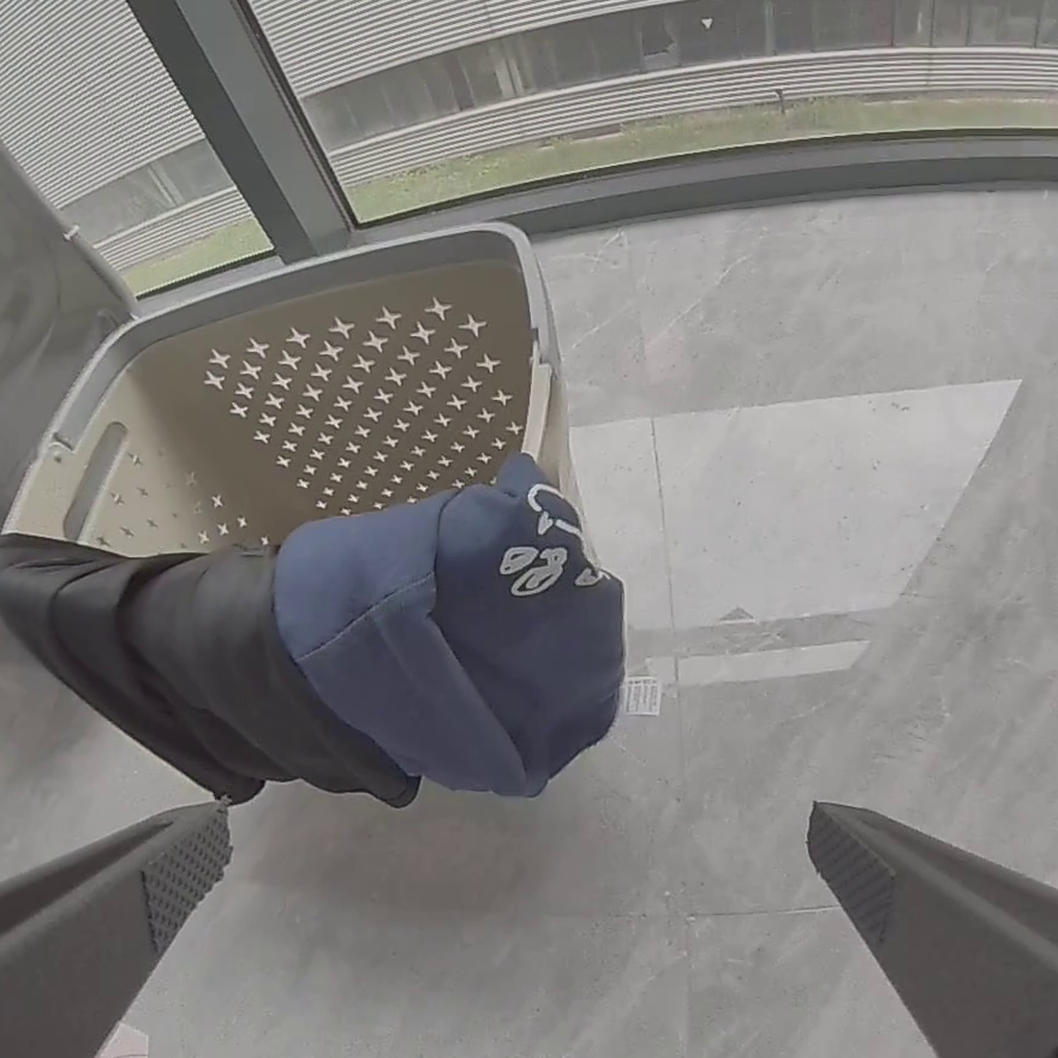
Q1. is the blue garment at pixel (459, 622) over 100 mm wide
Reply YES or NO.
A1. YES

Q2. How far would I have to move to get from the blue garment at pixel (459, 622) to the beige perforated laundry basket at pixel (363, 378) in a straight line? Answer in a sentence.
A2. Between the blue garment at pixel (459, 622) and the beige perforated laundry basket at pixel (363, 378), the distance is 315 mm.

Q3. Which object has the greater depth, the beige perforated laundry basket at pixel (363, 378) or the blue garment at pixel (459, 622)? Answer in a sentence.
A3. Of the beige perforated laundry basket at pixel (363, 378) and the blue garment at pixel (459, 622), the one farther from the camera is the beige perforated laundry basket.

